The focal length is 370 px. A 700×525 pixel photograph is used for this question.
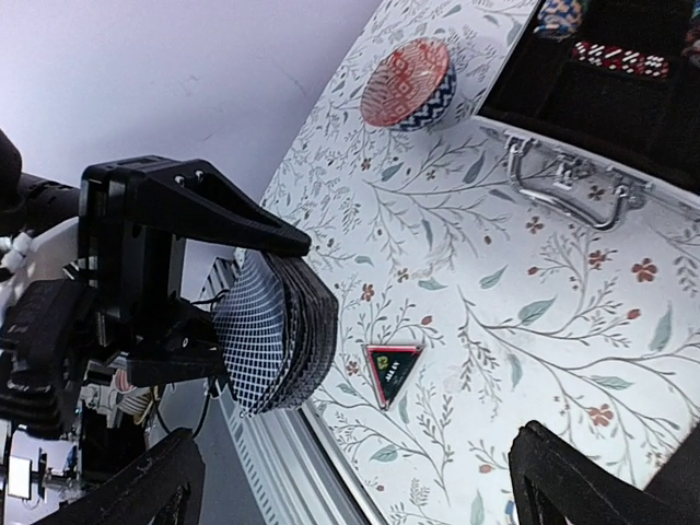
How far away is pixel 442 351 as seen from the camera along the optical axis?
29.0cm

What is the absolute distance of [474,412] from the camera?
25.1 centimetres

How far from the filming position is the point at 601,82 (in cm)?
22.9

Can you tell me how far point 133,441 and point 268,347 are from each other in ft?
13.528

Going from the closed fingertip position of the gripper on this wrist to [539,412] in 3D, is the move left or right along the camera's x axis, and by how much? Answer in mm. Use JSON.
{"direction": "right", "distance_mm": 125}

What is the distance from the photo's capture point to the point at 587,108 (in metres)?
0.234

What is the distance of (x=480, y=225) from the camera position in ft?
0.979

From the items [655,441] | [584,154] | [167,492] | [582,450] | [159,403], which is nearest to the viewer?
[167,492]

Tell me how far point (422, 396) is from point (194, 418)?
0.504m

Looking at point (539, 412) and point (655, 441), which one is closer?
point (655, 441)

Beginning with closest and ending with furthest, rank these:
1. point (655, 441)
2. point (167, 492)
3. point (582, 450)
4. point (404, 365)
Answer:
point (167, 492), point (655, 441), point (582, 450), point (404, 365)

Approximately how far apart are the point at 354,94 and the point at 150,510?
0.549 meters

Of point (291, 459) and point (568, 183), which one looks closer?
point (568, 183)

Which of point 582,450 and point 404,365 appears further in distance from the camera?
point 404,365

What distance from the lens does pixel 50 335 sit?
8.0 cm

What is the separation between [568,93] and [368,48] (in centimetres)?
38.9

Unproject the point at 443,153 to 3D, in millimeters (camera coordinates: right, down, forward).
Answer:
(91, -106, 354)

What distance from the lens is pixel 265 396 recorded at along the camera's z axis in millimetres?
137

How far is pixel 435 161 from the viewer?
14.10 inches

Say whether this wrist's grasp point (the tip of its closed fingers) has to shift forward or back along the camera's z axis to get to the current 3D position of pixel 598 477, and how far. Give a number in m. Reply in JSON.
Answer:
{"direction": "back", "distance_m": 0.036}

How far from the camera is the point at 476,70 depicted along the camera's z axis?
35.0cm

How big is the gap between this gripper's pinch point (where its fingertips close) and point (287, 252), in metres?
0.089

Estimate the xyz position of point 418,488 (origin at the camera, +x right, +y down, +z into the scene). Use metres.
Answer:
(0.054, 0.184, 0.260)

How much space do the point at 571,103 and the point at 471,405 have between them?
0.249 metres

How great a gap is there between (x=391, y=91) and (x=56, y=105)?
1.775 ft

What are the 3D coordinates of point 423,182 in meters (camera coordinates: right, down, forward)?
(0.072, -0.078, 0.363)

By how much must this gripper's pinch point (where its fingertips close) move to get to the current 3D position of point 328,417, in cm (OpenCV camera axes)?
(-2.5, 10.9, 26.8)
